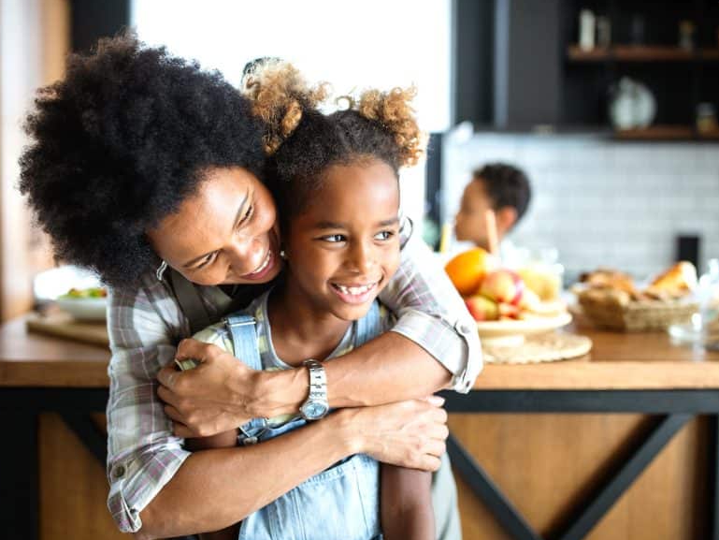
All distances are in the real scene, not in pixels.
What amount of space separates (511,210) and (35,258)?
162 cm

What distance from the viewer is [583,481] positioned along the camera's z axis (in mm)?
1427

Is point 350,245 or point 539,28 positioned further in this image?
point 539,28

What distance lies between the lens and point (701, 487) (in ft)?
4.65

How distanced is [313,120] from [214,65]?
0.11m

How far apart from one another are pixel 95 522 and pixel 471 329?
832 millimetres

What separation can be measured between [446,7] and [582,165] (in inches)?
33.9

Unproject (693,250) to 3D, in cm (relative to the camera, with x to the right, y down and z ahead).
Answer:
(138, -8, 350)

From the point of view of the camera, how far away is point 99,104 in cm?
72

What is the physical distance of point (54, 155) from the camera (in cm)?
74

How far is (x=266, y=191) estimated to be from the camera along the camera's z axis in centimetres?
79

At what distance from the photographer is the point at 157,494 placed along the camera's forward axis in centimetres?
81

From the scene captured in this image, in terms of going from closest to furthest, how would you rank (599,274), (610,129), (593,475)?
(593,475)
(599,274)
(610,129)

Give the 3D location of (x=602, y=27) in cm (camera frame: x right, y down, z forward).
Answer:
(96, -96, 335)

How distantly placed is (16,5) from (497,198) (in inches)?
64.3

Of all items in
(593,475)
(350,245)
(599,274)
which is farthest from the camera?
(599,274)

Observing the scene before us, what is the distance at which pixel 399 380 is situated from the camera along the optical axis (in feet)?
2.78

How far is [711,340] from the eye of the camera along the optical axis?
1.34 meters

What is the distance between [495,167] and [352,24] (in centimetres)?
96

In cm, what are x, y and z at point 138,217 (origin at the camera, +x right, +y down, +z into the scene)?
(-20, -5, 74)

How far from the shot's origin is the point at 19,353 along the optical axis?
4.26 ft

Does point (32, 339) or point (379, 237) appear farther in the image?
point (32, 339)

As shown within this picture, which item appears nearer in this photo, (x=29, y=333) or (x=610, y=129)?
(x=29, y=333)
